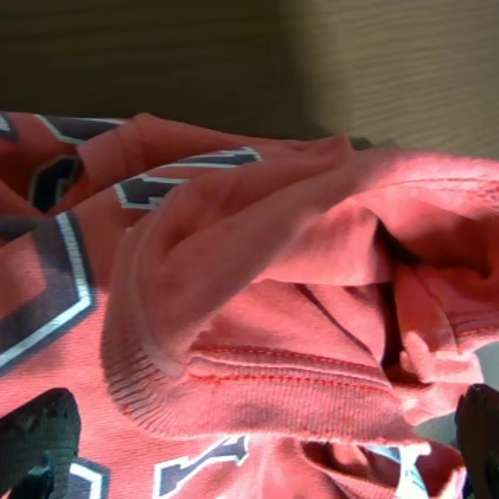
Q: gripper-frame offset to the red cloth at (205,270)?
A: left: 1.2 centimeters, up: 2.7 centimeters and forward: 1.1 centimeters
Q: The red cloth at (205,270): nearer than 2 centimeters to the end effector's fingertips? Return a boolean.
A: false
